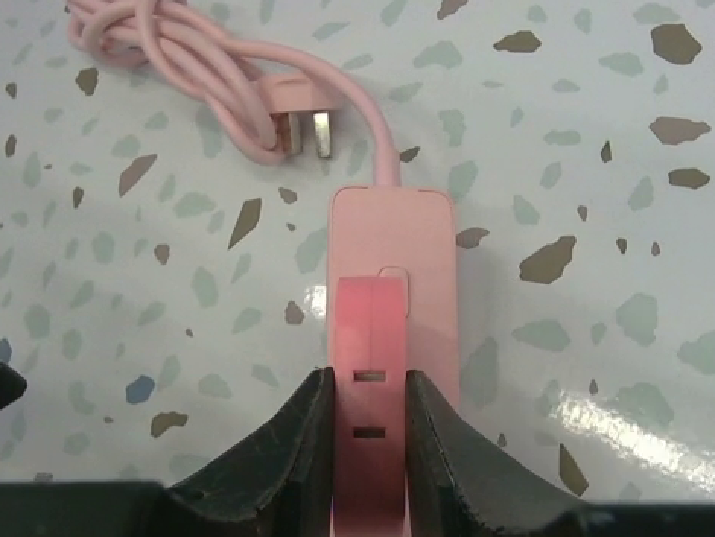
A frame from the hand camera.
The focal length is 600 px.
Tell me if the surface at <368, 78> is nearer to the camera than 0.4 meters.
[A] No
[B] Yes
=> B
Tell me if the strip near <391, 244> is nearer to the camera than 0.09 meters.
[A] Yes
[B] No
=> B
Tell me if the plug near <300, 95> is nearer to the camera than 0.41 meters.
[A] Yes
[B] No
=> A
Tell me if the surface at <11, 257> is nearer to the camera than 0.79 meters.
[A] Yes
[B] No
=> A
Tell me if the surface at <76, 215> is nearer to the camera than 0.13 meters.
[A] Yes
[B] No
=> B
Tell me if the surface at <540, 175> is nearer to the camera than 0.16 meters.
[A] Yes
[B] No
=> B
